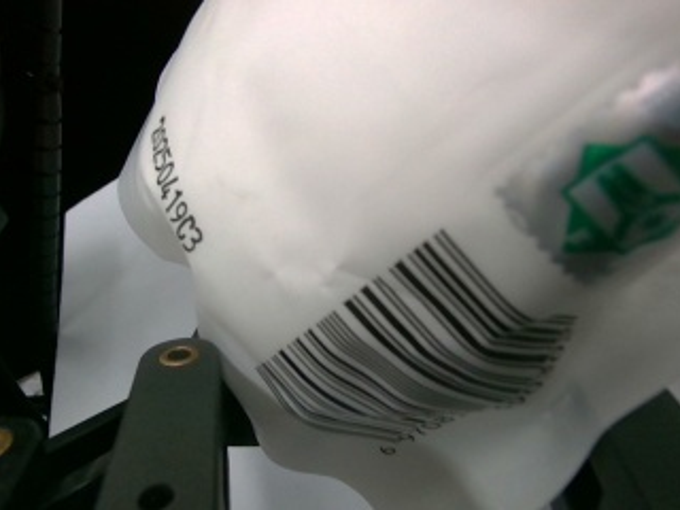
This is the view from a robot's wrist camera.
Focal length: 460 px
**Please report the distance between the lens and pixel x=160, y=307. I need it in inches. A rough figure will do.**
~9 inches.

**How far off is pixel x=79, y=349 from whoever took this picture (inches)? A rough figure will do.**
~9 inches.

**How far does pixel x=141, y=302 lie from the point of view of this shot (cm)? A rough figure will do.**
~24 centimeters.

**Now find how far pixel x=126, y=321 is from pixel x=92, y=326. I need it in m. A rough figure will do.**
~0.03 meters.

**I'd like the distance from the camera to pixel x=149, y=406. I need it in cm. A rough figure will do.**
~7 centimeters.

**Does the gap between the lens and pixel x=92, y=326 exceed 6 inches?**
Yes.

